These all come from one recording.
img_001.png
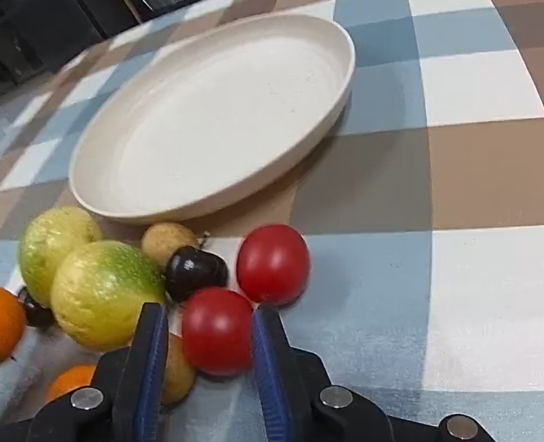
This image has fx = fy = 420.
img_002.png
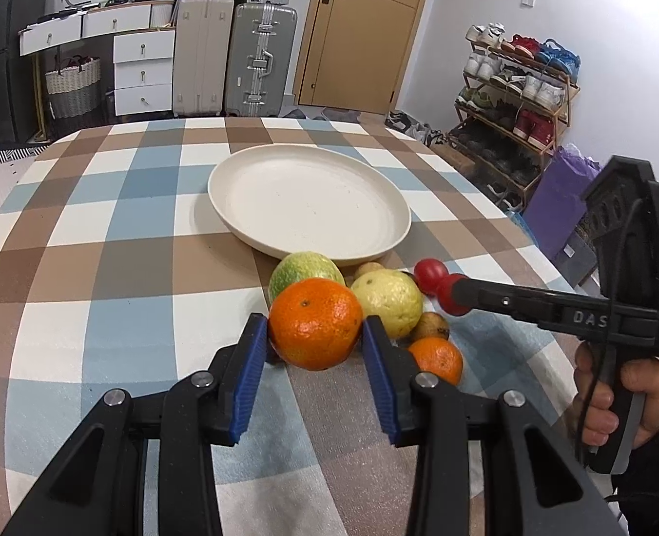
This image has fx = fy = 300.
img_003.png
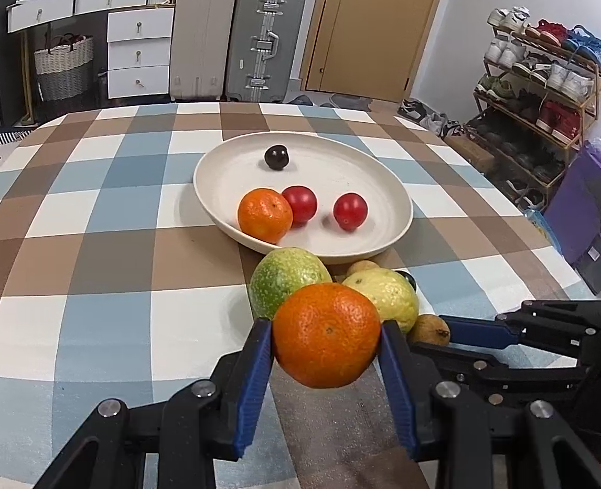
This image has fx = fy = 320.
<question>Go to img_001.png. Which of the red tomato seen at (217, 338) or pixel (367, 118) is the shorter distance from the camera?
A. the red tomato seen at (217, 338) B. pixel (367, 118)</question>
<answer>A. the red tomato seen at (217, 338)</answer>
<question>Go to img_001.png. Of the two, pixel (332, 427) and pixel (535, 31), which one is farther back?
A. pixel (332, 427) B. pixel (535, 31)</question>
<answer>B. pixel (535, 31)</answer>
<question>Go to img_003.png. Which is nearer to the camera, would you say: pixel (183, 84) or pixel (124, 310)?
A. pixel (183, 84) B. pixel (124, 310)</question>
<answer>B. pixel (124, 310)</answer>
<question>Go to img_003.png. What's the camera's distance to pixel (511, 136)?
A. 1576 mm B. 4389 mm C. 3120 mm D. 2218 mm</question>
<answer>A. 1576 mm</answer>
